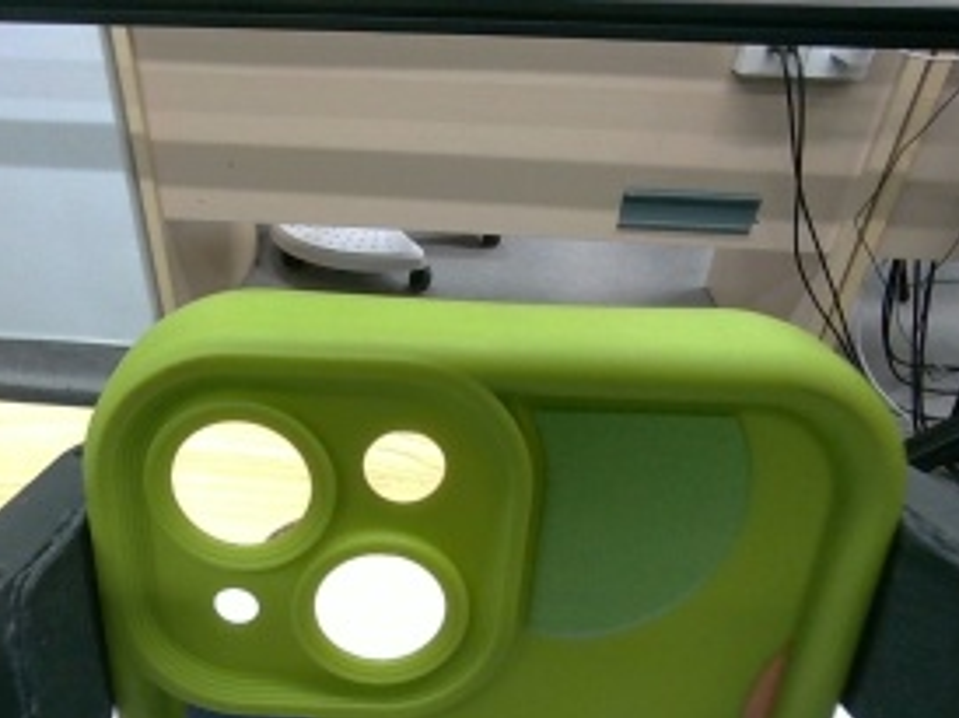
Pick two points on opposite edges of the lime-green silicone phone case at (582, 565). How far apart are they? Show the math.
True span ≈ 7.8 cm
Edge pixels: (99, 565), (876, 565)
Span in pixels = 876 - 99 = 777 px
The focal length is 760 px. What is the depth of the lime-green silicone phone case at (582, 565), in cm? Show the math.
Depth = focal length * true span / span in pixels = 760 * 7.8 / 777 = 7.6 cm
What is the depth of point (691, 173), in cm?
118.2
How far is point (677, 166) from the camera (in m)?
1.178
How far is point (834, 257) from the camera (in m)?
1.232
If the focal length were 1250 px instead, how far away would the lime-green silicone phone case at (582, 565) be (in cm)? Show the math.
Depth = focal length * true span / span in pixels = 1250 * 7.8 / 777 = 12.5 cm
